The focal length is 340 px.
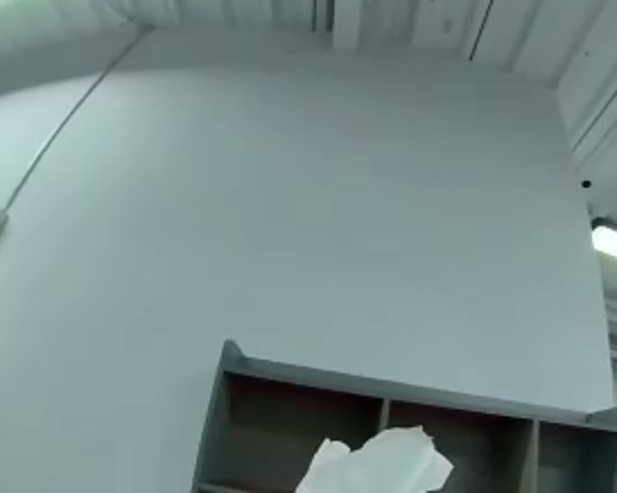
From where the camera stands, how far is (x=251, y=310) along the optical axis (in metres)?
0.780

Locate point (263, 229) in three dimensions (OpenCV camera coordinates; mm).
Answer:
(-115, -44, 909)

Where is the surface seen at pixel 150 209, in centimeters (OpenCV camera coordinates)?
(-43.7, -11.9, 97.4)

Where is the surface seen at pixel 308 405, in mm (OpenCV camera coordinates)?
(-7, 323, 651)

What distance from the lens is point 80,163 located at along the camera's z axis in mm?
1127

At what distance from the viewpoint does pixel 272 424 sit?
63.2cm

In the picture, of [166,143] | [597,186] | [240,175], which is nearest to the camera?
[240,175]

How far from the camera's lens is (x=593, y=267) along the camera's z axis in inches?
33.37

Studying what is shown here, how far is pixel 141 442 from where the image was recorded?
621 millimetres

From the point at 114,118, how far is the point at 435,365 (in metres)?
1.355

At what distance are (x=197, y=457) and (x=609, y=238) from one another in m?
2.173

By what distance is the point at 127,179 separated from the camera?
105.3 centimetres

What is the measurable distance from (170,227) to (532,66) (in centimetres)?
159.9

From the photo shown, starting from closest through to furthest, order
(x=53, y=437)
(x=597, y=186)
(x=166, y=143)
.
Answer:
1. (x=53, y=437)
2. (x=166, y=143)
3. (x=597, y=186)

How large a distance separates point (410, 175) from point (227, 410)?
0.807 metres

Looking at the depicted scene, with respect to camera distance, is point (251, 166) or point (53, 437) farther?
point (251, 166)

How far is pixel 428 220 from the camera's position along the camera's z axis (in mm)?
919

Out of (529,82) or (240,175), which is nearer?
(240,175)

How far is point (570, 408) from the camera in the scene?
24.04 inches

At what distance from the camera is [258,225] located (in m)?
0.918

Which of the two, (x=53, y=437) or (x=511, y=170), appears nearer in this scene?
(x=53, y=437)

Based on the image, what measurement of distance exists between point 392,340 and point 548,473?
47.9 cm

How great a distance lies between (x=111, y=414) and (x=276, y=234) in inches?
22.69
